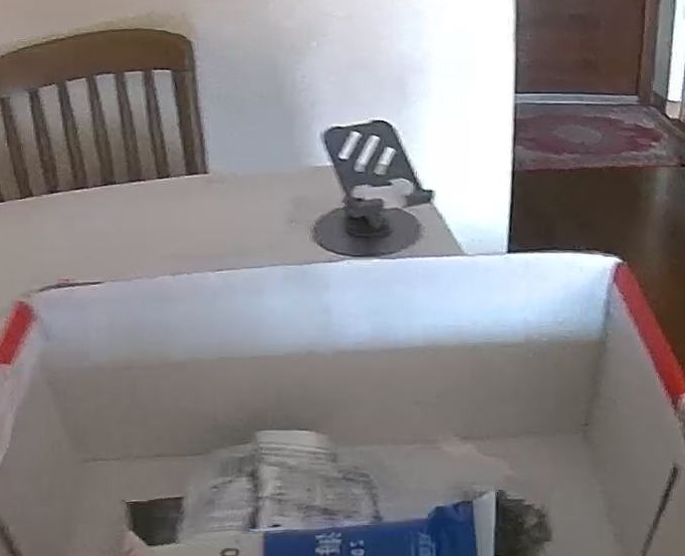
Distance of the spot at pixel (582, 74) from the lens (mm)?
The camera is 2983 millimetres from the spot at pixel (582, 74).

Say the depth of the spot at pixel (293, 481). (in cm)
Maybe 31.9 centimetres.

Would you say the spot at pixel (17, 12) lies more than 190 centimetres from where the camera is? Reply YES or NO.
NO

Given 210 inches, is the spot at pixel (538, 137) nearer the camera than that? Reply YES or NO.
YES

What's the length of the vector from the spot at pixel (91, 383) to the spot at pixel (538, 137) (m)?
I get 2.543 metres.

